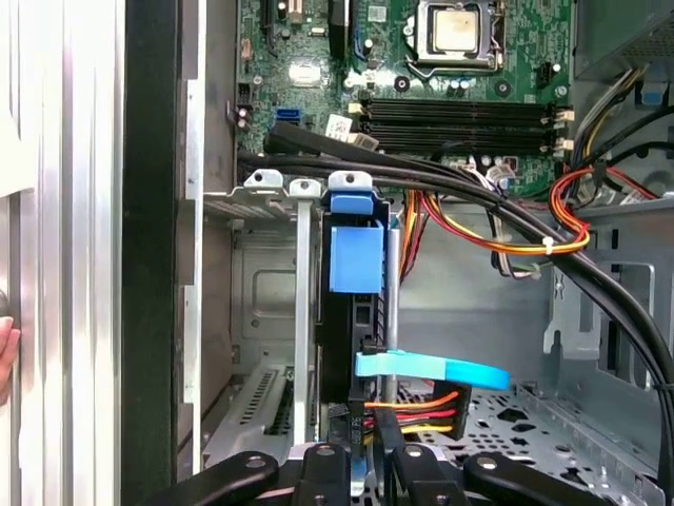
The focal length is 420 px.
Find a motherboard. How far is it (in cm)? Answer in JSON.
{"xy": [419, 78], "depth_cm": 30.6}
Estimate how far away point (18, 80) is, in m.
0.315
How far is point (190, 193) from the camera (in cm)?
15.5
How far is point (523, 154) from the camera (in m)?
0.310
